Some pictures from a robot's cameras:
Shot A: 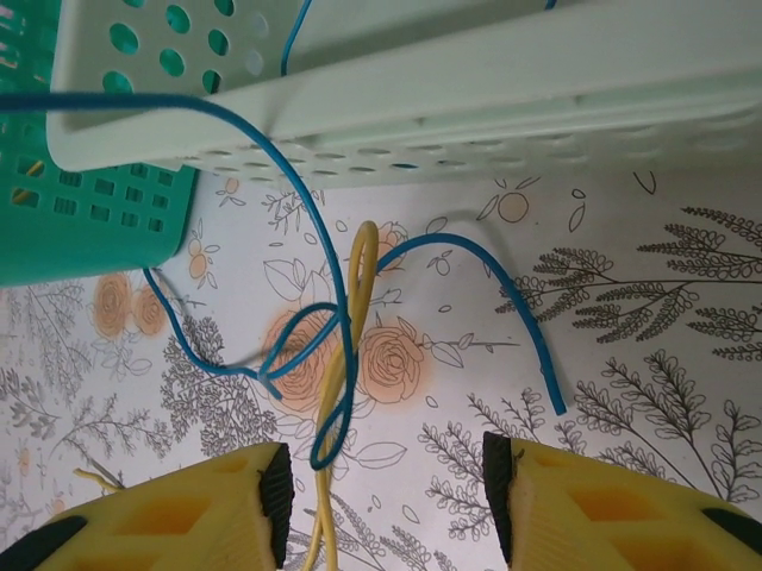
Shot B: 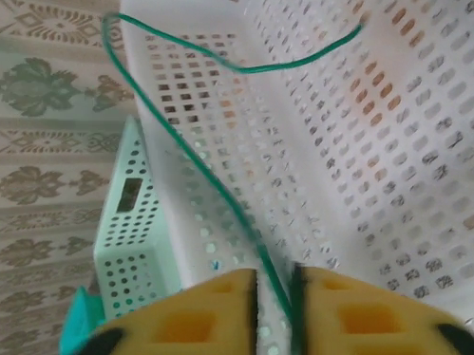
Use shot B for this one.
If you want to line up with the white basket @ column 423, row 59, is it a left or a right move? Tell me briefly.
Hmm, right.
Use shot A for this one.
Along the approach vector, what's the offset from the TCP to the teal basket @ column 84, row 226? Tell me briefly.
10.0 centimetres more.
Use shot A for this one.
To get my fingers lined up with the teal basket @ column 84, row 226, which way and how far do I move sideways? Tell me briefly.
Around 11.5 centimetres left.
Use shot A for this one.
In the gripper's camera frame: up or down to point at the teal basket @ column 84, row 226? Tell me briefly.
Up, toward the teal basket @ column 84, row 226.
